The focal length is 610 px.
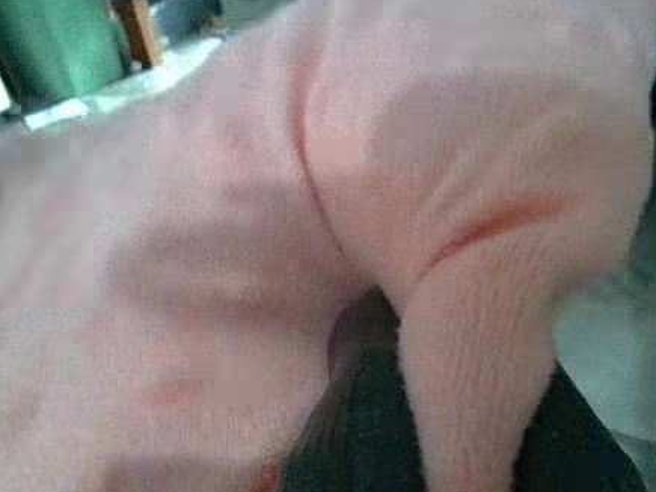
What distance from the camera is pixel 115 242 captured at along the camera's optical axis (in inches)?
4.63

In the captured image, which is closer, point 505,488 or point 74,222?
point 505,488

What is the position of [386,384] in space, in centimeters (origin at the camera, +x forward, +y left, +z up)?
(6.4, -0.6, -1.5)

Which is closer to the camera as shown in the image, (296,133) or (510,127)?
(510,127)

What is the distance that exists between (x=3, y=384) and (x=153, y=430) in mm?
36

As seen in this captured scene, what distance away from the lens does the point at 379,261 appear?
90 millimetres

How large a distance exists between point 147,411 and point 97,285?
0.029 m

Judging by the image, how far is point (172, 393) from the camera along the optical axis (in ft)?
0.315

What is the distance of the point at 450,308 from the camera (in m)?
0.062

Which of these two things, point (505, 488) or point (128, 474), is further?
point (128, 474)

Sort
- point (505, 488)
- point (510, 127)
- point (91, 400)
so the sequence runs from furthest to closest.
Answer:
1. point (91, 400)
2. point (510, 127)
3. point (505, 488)

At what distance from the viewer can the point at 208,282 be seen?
0.106 meters

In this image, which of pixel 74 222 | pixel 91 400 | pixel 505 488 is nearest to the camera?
pixel 505 488

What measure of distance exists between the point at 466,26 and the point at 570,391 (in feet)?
0.208

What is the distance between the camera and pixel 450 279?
0.211 ft

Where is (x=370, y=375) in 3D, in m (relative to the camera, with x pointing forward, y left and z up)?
(0.066, -0.005, -0.014)

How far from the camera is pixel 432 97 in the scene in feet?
0.285

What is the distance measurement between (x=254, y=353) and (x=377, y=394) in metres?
0.040

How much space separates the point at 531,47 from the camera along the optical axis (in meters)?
0.092

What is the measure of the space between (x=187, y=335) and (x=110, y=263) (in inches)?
0.94

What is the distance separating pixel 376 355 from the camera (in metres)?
0.068

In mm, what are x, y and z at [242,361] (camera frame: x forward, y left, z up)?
(98, 14, -19)

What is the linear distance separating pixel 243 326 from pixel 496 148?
50 mm
